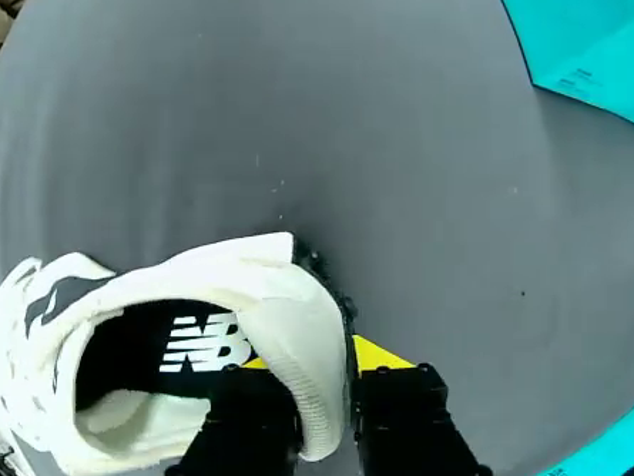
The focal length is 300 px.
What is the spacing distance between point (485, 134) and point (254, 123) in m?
0.161

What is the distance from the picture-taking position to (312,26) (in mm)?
179

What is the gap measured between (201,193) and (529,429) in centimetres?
34.4

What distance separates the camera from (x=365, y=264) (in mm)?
181

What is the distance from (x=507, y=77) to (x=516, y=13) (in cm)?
8.0

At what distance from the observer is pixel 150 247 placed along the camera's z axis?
0.179m

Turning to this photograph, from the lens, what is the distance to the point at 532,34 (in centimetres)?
16.1

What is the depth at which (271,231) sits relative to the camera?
0.591 feet

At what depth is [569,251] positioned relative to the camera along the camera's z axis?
0.184 metres

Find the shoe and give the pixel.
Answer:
(138, 364)

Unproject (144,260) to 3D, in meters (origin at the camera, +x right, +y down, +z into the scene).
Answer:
(-0.117, 0.016, 0.179)

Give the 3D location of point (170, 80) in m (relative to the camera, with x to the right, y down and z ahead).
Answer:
(-0.109, -0.113, 0.178)

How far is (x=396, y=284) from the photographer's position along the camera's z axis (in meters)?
0.182

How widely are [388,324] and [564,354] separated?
0.183m

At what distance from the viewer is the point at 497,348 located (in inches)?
7.23
